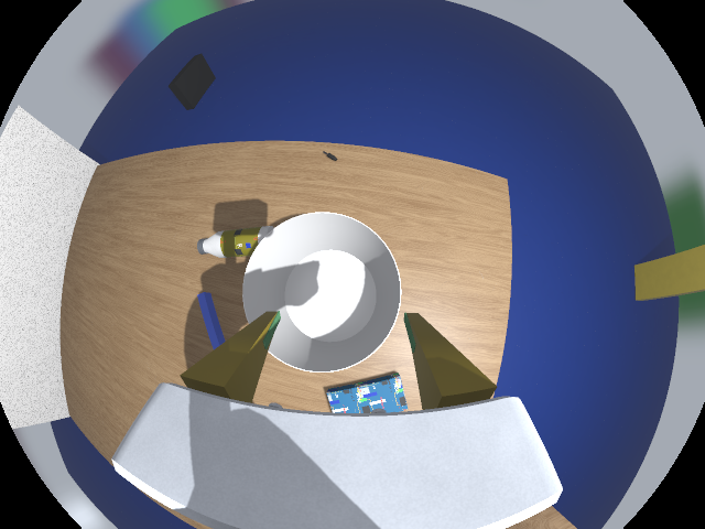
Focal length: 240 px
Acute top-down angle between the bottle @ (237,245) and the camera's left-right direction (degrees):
3°
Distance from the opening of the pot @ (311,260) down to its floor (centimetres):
11 centimeters
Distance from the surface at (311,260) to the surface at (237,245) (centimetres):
13 centimeters
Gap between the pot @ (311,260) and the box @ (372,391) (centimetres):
7 centimeters
